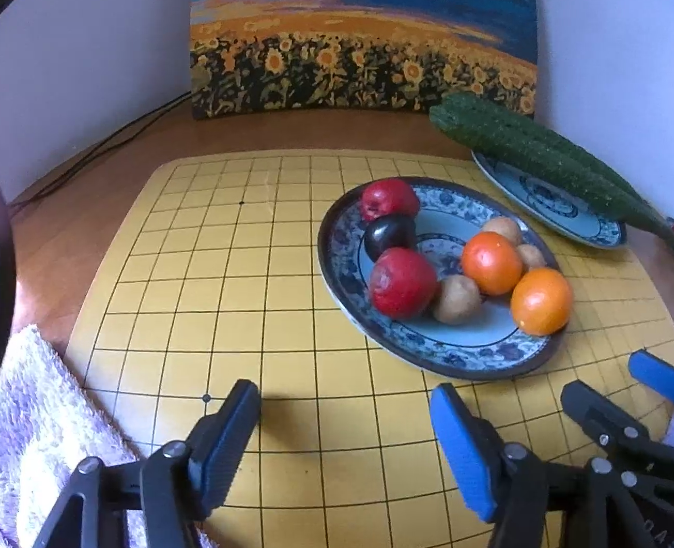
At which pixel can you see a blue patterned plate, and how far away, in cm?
(351, 293), 14.8 cm

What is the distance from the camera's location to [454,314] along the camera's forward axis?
0.133 metres

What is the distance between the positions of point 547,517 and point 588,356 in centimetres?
9.9

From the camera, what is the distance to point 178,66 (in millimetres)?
331

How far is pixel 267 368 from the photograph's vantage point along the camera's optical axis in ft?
0.426

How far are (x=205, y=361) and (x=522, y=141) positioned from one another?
280 millimetres

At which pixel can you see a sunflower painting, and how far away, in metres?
(364,40), 0.314 metres

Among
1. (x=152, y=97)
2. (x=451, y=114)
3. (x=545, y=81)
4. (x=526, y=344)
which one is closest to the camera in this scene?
(x=526, y=344)

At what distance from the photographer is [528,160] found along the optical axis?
0.222m

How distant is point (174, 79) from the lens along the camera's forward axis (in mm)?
340

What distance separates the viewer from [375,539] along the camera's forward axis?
84 mm

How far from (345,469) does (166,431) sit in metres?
0.075

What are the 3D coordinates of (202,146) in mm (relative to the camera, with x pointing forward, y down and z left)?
(278, -129, 133)

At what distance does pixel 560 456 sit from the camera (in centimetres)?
10.3

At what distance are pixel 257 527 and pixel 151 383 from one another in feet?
0.255

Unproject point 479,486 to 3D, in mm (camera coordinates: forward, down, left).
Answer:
(60, 52, -36)

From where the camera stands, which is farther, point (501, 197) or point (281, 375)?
point (501, 197)

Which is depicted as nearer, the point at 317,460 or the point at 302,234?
the point at 317,460

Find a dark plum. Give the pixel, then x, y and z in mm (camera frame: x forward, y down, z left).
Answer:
(388,236), at (151, -18, -25)

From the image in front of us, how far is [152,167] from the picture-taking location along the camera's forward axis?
9.96 inches
